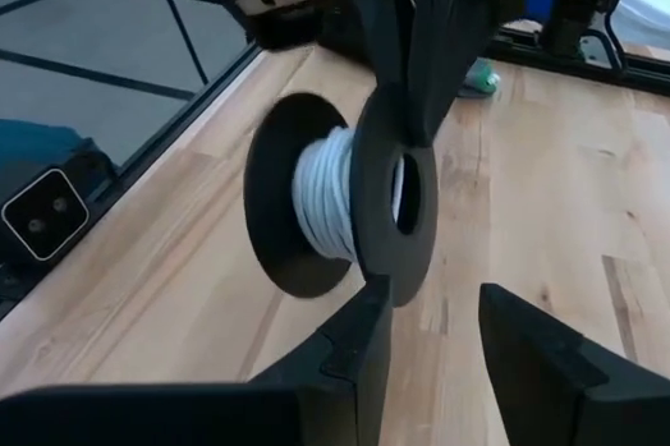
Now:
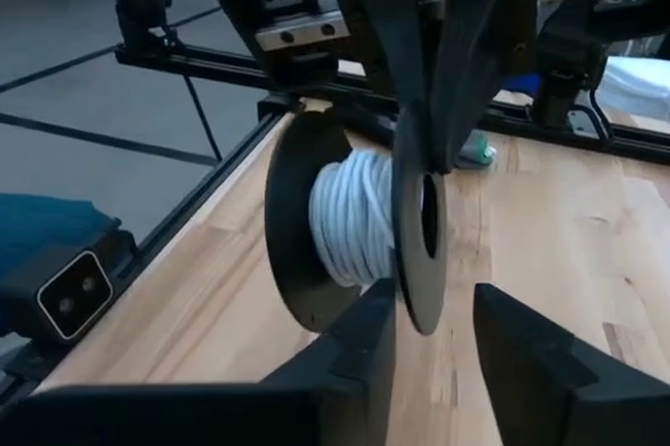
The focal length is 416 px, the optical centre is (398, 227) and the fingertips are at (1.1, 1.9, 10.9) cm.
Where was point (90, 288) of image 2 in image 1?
[62, 208]
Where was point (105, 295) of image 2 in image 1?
[81, 218]
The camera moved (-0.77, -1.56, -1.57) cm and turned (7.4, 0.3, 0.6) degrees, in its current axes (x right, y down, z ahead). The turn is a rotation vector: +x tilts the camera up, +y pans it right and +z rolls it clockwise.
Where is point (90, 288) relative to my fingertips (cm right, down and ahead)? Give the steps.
In image 1: (62, 208)
Lens distortion: small
Corrected for the turn = (62, 208) rotated by (-7.4, -0.3, -0.6) degrees = (57, 265)
Parallax in x = 57 − 90 = -33 px
Pixels from centre = 57 − 398 = -341 px
Depth = (focal length × move right − pixels from centre × move ahead) ÷ parallax = (416 × (-0.77) − (-341) × (-1.57)) ÷ (-33) = (-320.32 − 535.37) ÷ (-33) = -855.69 ÷ (-33) = 25.9 cm
Right of the camera ≈ -19.4 cm
Down from the camera ≈ 3.8 cm
From the fingertips = (right, down, depth) − fingertips = (-19.4, 3.8, 25.9) − (1.1, 1.9, 10.9) = (-20.5, 1.9, 15.0) cm
Would the fingertips close on that exact spot? no
